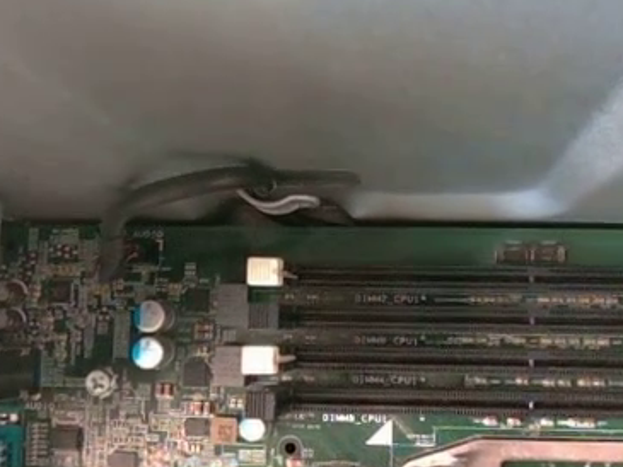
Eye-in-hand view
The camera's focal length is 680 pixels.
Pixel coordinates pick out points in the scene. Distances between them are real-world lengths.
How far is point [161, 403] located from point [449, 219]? 87mm
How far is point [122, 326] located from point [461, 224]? 91mm
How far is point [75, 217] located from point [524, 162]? 116mm
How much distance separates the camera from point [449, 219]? 169mm
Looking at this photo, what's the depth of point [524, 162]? 127mm
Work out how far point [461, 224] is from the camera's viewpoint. 170mm
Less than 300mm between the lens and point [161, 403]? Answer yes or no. Yes
